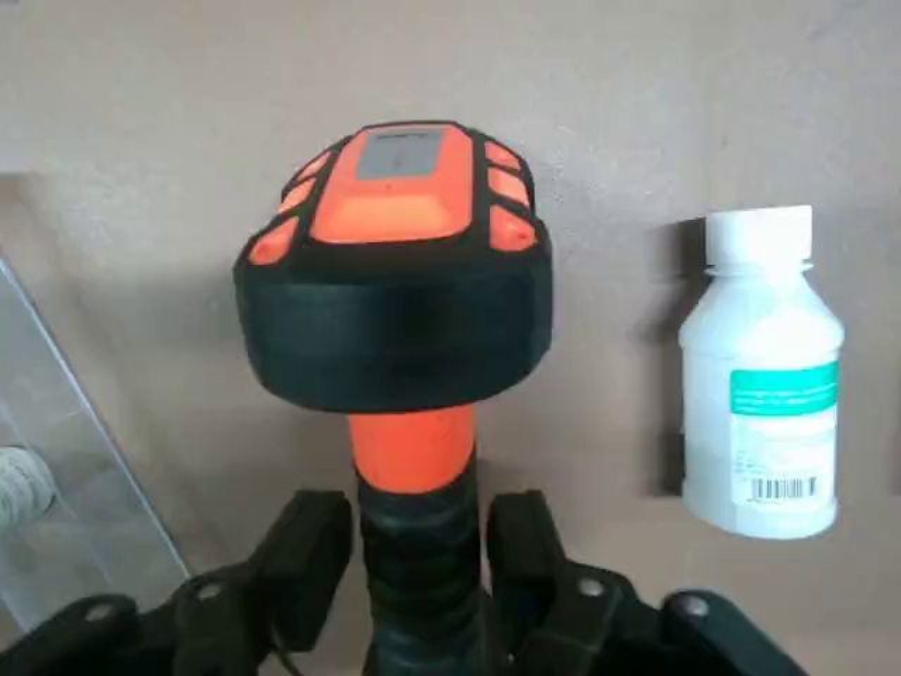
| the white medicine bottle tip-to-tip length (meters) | 0.099 |
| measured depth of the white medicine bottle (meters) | 0.159 |
